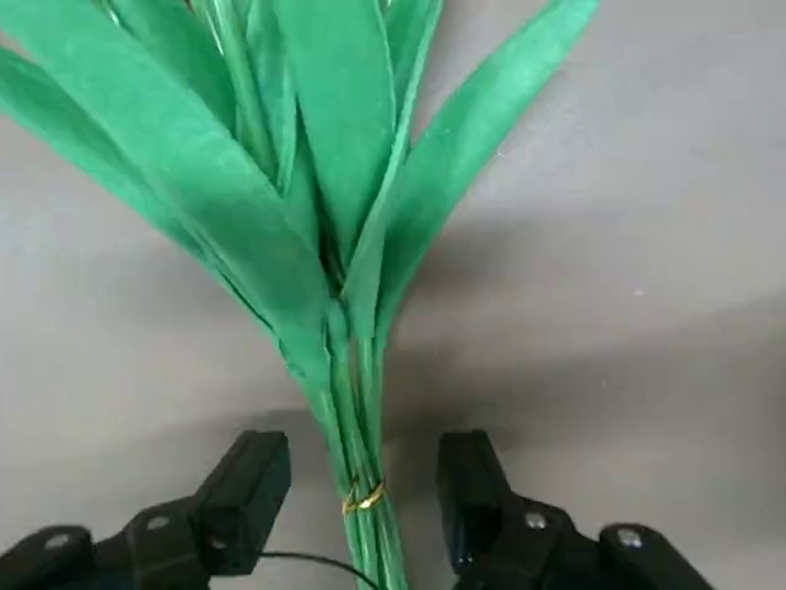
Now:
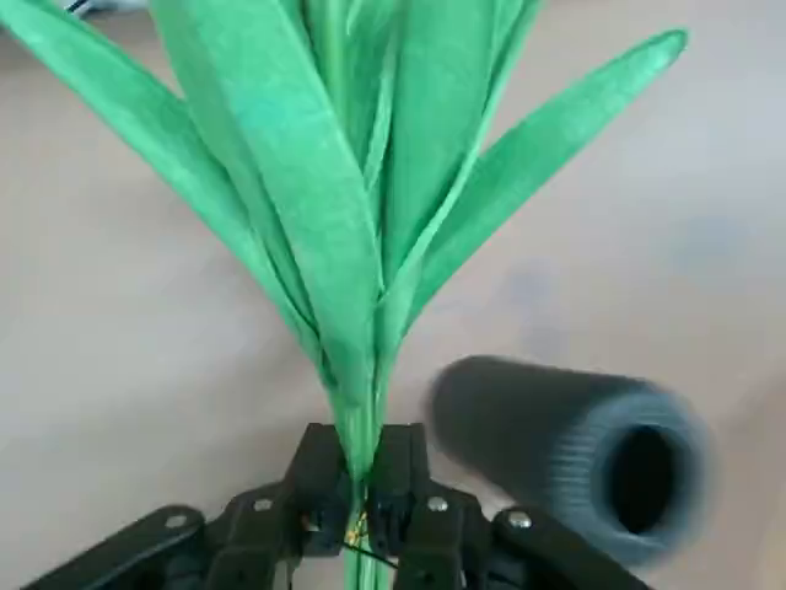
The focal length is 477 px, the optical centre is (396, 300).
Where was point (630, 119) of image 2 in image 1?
out of view
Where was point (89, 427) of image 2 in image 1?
[105, 260]
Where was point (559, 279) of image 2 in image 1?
out of view
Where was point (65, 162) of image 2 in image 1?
out of view
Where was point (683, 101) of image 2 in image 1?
out of view
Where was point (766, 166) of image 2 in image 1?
out of view
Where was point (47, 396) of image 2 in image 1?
[31, 186]
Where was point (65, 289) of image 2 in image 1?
out of view
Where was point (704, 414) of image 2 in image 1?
out of view
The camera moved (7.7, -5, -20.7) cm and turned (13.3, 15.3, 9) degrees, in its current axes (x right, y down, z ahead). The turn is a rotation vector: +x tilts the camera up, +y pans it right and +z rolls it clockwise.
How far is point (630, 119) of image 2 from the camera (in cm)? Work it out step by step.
In image 1: out of view, so can't triangulate
Estimated depth ≈ 46.7 cm
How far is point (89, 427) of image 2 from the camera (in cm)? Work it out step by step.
In image 1: (105, 260)
Lens distortion: small
With the camera's turn undone = (105, 260) rotated by (-13.3, -15.3, -9) degrees = (-113, 446)
Disparity in x = -113 - 89 = -202 px
Pixels from centre = -113 - 396 = -509 px
Depth = (focal length · move right - pixels from centre · move ahead) / disparity = (477 · 7.7 - (-509) · (-20.7)) / (-202) = (3672.9 - 10536.3) / (-202) = -6863.4 / (-202) = 34.0 cm
